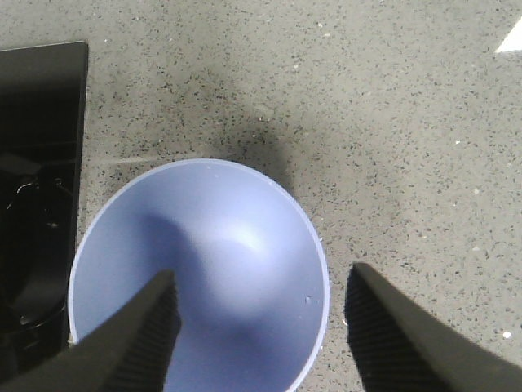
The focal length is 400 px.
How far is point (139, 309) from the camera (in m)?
0.089
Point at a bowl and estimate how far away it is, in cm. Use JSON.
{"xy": [201, 273], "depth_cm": 29.0}
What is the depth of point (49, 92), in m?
0.348
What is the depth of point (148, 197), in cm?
26.2
